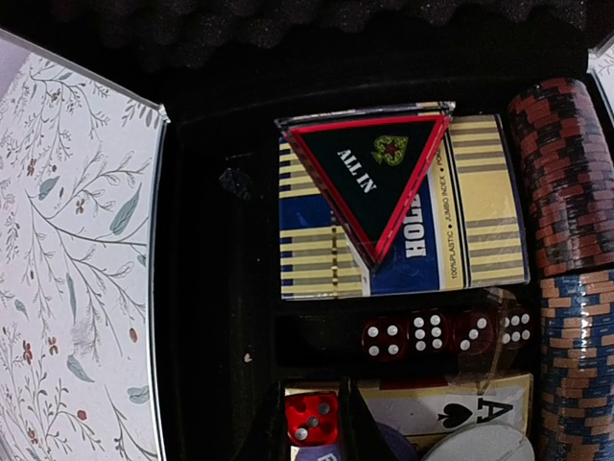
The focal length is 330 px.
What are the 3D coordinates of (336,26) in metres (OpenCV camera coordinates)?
(0.011, -0.078, 0.110)

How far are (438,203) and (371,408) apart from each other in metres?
0.07

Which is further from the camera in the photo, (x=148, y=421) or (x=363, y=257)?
(x=148, y=421)

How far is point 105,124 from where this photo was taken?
19.9 centimetres

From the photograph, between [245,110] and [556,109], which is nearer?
[556,109]

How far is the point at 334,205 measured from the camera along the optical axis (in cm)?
11.4

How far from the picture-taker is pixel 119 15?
0.272 feet

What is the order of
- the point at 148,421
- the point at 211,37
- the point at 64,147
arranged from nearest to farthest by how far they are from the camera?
the point at 211,37 < the point at 148,421 < the point at 64,147

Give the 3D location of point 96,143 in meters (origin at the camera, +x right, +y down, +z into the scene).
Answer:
(-0.153, -0.062, 0.197)

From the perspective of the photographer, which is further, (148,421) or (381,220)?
(148,421)

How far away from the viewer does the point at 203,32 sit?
0.11 metres

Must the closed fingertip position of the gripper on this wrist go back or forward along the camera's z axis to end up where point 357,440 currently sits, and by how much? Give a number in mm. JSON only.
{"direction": "back", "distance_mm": 34}

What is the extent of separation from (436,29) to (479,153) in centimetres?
5.0

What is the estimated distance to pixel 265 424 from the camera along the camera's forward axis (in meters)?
0.07

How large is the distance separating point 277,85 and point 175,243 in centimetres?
7.7

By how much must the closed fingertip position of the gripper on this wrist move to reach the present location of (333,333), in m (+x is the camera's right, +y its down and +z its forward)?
(0.009, -0.010, 0.033)

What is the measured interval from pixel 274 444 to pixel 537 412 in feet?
0.31

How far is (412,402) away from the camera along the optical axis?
97 mm

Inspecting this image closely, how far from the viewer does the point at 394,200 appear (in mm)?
109

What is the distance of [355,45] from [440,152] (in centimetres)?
5.2

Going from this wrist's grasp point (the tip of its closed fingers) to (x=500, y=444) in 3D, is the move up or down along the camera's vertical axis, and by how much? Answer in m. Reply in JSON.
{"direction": "down", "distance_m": 0.020}

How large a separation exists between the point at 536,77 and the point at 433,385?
0.12 meters

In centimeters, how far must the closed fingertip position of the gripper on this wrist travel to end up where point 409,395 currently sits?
3.3

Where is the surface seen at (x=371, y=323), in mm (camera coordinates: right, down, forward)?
(22, 33, 112)

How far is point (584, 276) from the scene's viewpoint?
7.7 cm

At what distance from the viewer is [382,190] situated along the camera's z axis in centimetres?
11.1

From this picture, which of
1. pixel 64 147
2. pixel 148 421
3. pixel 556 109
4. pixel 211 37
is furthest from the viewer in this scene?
pixel 64 147
